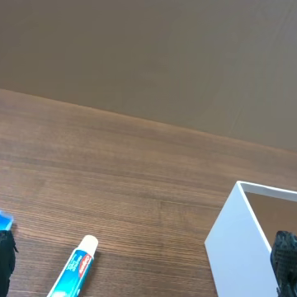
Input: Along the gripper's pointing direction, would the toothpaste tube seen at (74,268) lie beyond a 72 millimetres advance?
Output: Yes.
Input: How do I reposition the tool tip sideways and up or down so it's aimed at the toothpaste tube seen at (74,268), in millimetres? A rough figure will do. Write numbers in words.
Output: Left by sixty-four millimetres; down by one hundred thirty-four millimetres.
